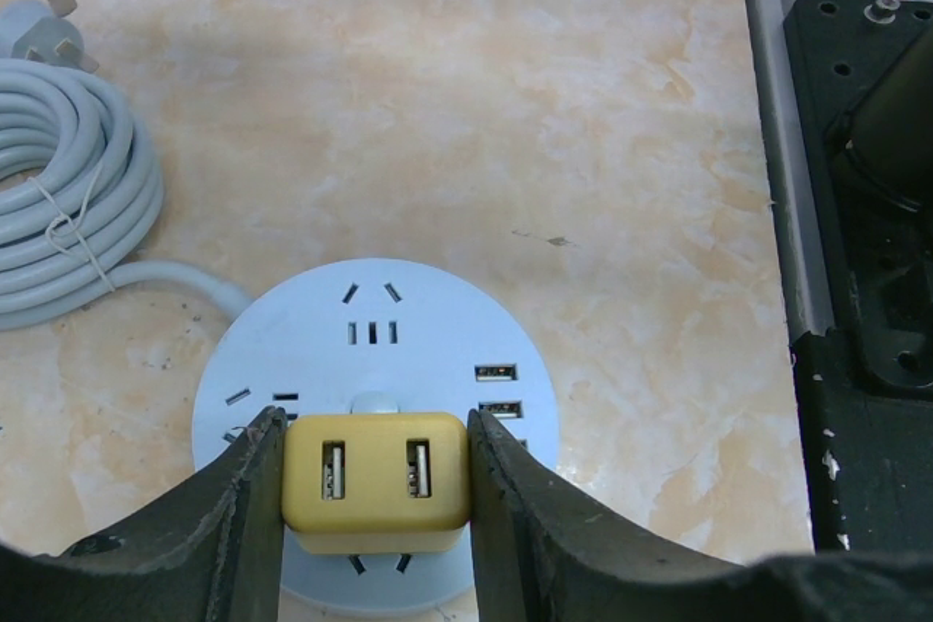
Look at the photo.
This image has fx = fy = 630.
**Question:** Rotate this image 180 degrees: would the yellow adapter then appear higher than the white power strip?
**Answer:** yes

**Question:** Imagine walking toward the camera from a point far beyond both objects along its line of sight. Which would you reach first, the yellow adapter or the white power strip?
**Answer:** the white power strip

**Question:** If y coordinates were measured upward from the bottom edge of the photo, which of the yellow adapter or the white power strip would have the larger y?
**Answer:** the white power strip

